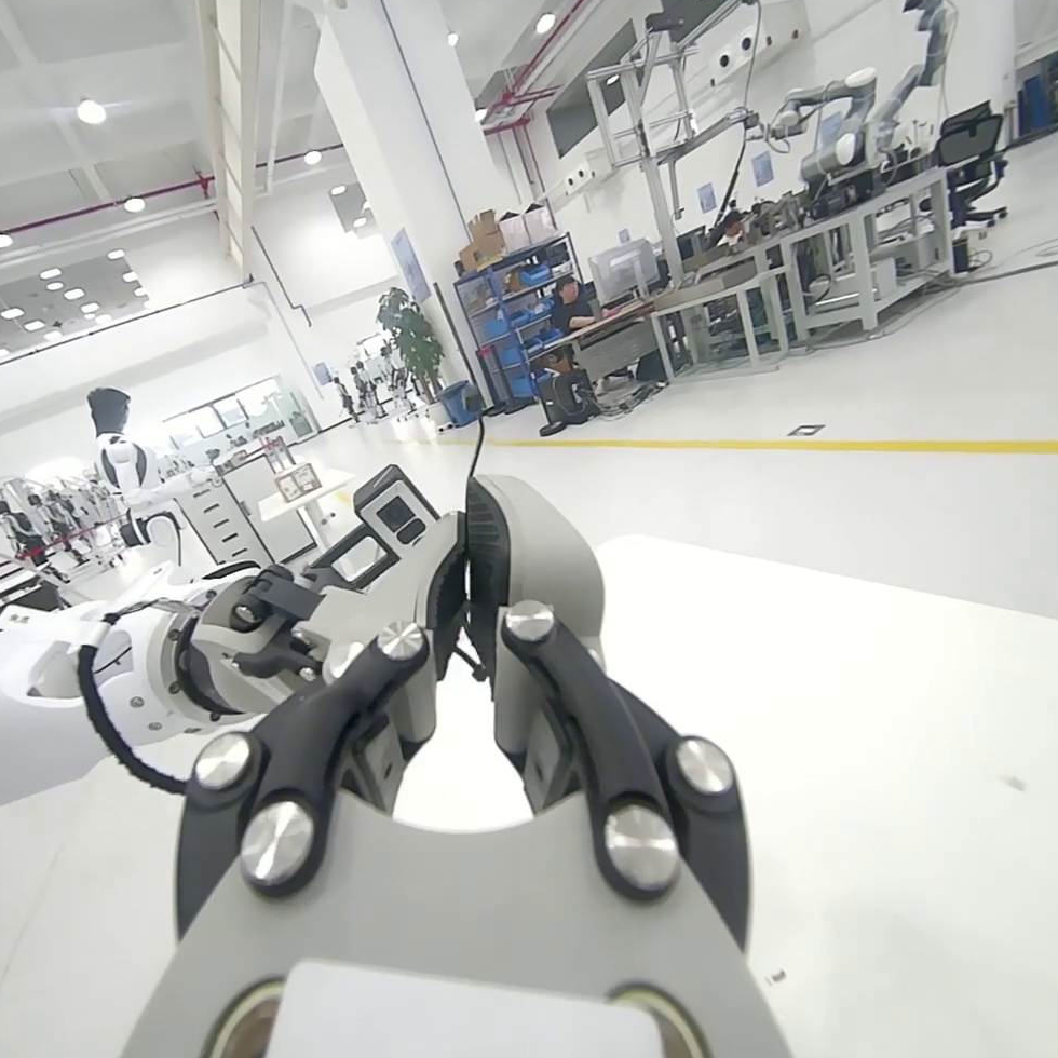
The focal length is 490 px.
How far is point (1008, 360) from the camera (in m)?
2.179
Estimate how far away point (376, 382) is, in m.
6.287
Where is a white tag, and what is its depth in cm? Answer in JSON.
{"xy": [355, 1038], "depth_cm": 4.5}
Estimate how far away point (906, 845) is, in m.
0.315
